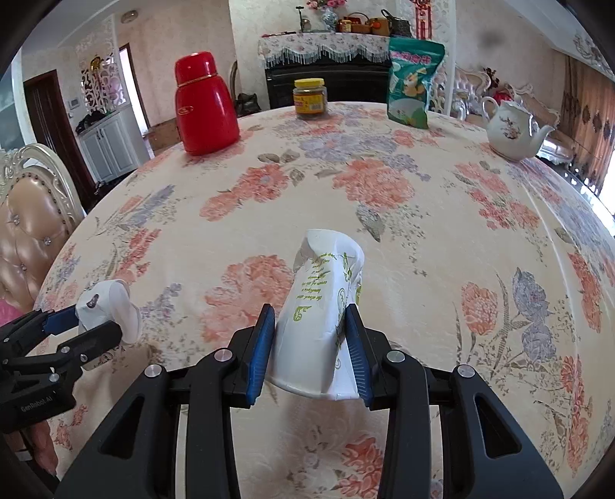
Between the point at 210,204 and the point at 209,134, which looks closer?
the point at 210,204

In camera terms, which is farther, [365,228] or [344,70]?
[344,70]

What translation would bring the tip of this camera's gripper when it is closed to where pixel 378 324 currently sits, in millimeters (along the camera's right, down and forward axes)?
(54, 20, 50)

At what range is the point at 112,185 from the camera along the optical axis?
2.292 m

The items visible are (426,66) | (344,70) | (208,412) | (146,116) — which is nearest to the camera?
(208,412)

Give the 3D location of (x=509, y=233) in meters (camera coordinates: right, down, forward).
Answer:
(0.270, -0.028, 0.233)

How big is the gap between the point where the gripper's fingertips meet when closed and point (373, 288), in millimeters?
92

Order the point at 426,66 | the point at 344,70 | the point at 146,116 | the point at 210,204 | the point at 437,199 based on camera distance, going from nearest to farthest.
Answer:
the point at 437,199, the point at 210,204, the point at 426,66, the point at 344,70, the point at 146,116

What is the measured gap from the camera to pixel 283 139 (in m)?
0.460

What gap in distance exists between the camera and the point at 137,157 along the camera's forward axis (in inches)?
90.16

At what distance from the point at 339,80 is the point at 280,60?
0.568 meters

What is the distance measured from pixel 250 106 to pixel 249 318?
2283 mm

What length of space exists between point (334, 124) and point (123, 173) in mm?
3248

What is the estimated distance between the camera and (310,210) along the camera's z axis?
28.3 centimetres

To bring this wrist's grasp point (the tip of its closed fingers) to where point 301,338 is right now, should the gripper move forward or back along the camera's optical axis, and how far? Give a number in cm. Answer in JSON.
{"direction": "back", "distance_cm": 3.1}

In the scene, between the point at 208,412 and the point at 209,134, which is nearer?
the point at 208,412

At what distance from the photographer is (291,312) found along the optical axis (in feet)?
0.358

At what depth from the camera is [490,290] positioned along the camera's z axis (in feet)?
0.602

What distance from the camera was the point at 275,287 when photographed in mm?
212

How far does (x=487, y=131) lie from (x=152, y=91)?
434.3 centimetres

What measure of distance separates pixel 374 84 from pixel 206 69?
6.736ft

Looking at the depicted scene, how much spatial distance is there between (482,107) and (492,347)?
10.321 feet

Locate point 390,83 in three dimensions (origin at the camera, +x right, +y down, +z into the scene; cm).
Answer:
(21.3, -44.8, 47.6)

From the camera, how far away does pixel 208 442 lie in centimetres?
3.9

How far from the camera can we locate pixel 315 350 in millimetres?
95

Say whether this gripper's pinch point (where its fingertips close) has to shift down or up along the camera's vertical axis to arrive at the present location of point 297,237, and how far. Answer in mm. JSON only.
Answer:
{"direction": "up", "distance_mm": 53}

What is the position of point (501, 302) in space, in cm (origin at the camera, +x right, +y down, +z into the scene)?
(19.0, 4.8, 17.3)
